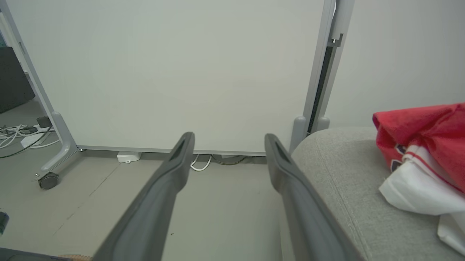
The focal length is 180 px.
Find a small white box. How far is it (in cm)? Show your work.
Pixel: (126, 157)
Edges: (117, 157), (139, 157)
Apparent span = 139 − 117 = 22 px
Actual span ≈ 9.7 cm
Depth = focal length × actual span ÷ apparent span = 180 × 9.7 ÷ 22 = 79.4 cm
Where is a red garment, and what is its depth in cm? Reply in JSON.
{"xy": [428, 127], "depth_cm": 16.8}
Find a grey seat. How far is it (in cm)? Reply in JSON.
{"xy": [338, 157], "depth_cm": 27.6}
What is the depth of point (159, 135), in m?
0.710
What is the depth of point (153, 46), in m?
0.542
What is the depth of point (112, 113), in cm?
67.6
